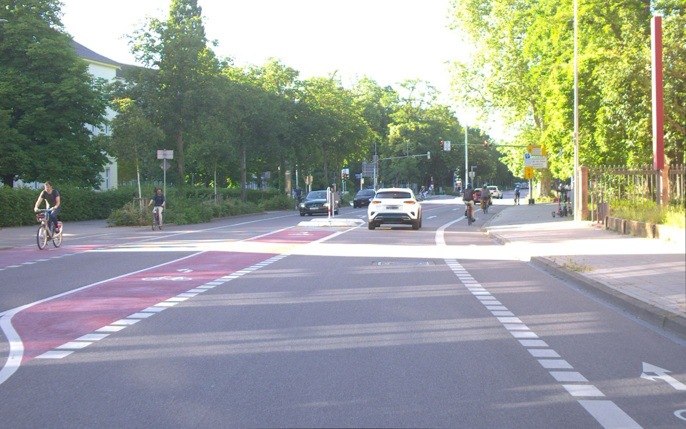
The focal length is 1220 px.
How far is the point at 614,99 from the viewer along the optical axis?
47654 mm

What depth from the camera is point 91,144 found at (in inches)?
2596

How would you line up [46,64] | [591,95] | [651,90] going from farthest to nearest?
[46,64] → [591,95] → [651,90]

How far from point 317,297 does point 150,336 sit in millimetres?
4800

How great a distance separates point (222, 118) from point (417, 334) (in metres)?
47.4

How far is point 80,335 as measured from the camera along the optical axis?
1256 centimetres

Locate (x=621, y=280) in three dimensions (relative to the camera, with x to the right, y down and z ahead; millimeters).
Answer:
(4292, 1061, 18693)

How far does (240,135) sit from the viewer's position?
234ft

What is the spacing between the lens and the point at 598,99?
160ft

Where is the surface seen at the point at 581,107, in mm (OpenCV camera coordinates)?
(9371, -3968, 47737)

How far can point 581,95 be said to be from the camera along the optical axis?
47.7 meters

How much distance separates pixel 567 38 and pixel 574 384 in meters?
46.0

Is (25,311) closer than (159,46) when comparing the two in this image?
Yes

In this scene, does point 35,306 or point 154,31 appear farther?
point 154,31

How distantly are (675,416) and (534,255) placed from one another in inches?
708

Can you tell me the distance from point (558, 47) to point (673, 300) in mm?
47176

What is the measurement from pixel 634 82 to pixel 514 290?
2725cm

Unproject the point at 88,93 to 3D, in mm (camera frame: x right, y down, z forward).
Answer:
(-13367, -6155, 64852)

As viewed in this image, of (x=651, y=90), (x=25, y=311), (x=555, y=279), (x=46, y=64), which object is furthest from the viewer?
(x=46, y=64)

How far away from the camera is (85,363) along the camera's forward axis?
10.7m

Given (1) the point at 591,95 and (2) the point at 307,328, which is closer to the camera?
(2) the point at 307,328

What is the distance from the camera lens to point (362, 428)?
7851mm

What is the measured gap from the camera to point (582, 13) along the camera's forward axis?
52.3 m
